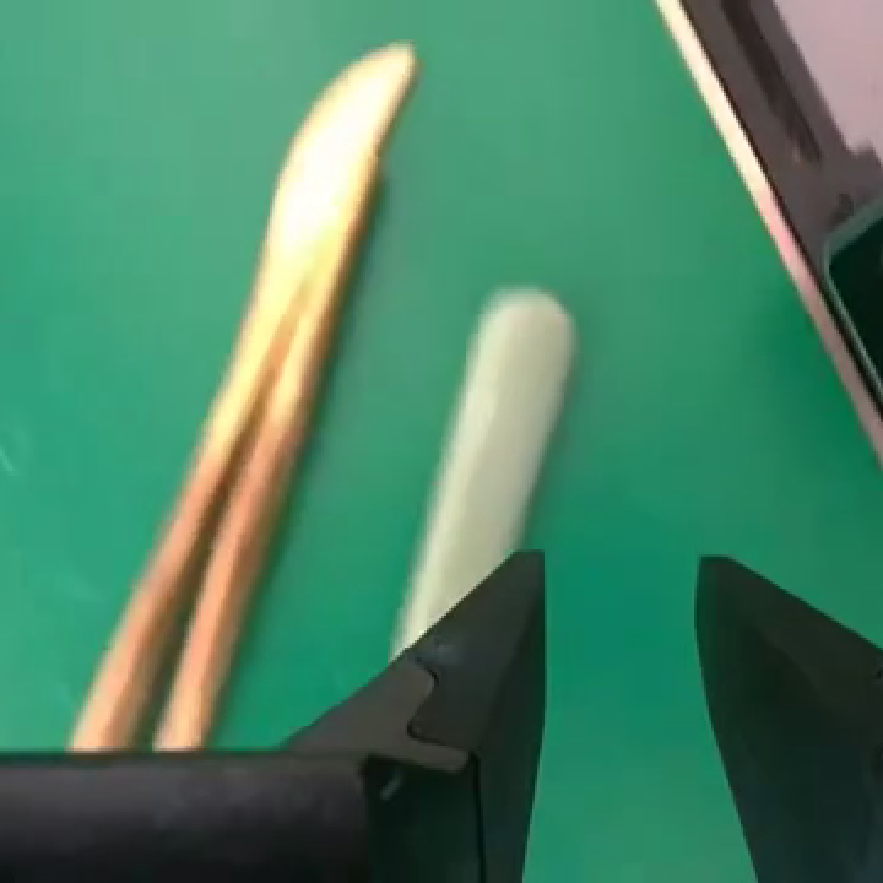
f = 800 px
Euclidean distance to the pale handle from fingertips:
5.7cm
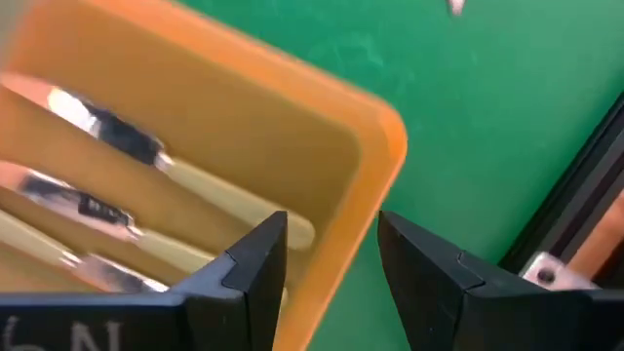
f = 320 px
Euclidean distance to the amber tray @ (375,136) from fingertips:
9.8cm
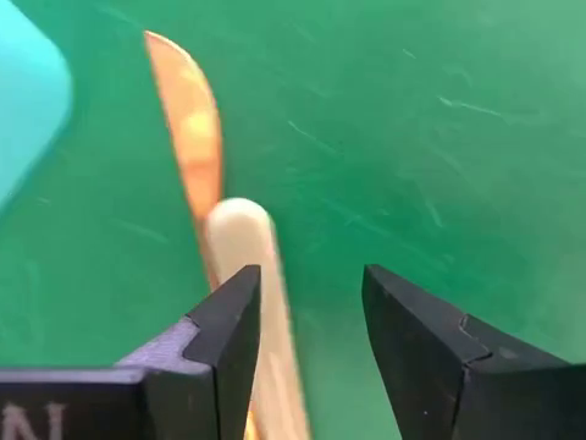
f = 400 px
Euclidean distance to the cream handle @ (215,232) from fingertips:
3.7cm
